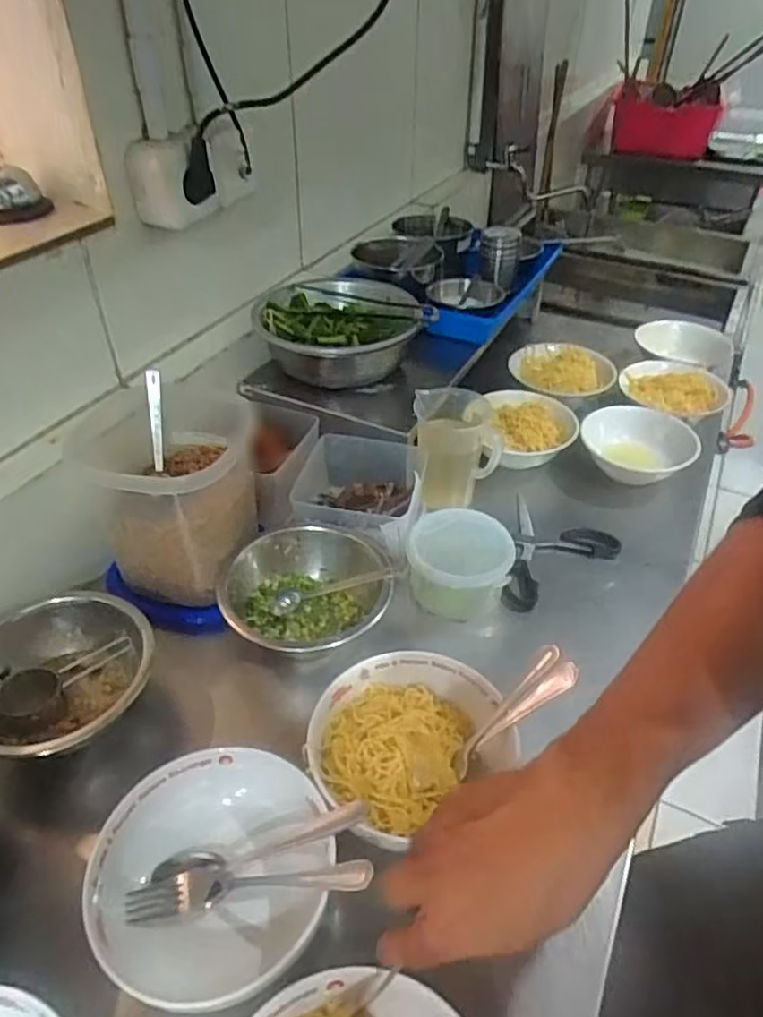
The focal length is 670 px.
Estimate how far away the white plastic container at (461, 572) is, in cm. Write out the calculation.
Edge pixels: (460, 508), (460, 621)
True span ≈ 12.4 cm
Apparent span = 621 − 508 = 113 px
Depth = focal length × true span ÷ apparent span = 670 × 12.4 ÷ 113 = 73.5 cm
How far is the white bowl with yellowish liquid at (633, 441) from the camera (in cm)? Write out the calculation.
Edge pixels: (579, 429), (698, 458)
True span ≈ 16.9 cm
Apparent span = √((698 − 579)² + (458 − 429)²) = 122 px
Depth = focal length × true span ÷ apparent span = 670 × 16.9 ÷ 122 = 92.8 cm
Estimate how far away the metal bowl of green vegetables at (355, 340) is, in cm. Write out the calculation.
Edge pixels: (256, 304), (436, 316)
True span ≈ 24.6 cm
Apparent span = √((436 − 256)² + (316 − 304)²) = 180 px
Depth = focal length × true span ÷ apparent span = 670 × 24.6 ÷ 180 = 91.6 cm
